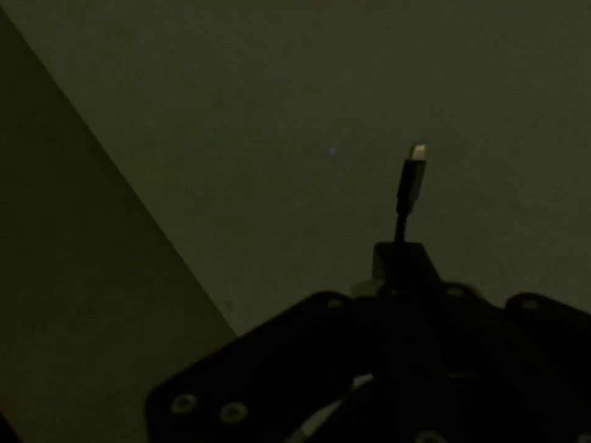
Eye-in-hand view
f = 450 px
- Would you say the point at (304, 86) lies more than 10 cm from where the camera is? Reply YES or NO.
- YES
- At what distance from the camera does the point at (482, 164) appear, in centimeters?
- 20.6 cm, roughly.
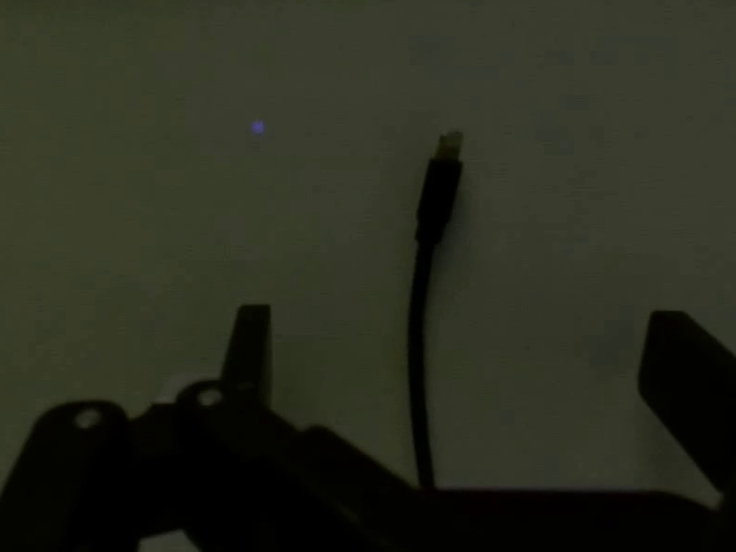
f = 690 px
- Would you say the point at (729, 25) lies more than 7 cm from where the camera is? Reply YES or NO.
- YES
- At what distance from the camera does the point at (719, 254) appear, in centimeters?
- 17.2 cm, roughly.
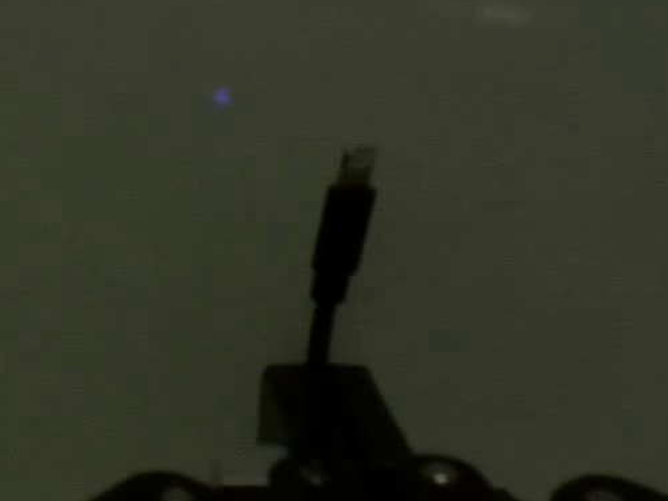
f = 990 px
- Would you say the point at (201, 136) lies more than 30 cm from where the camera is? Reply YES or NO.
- NO
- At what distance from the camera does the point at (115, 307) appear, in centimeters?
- 18.4 cm, roughly.
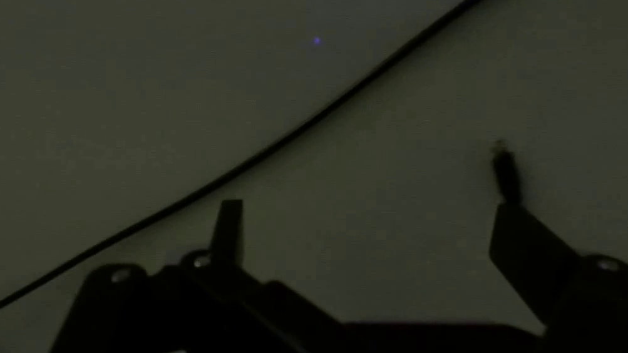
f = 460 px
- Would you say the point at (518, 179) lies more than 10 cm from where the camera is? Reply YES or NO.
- YES
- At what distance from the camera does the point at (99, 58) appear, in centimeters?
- 19.2 cm, roughly.
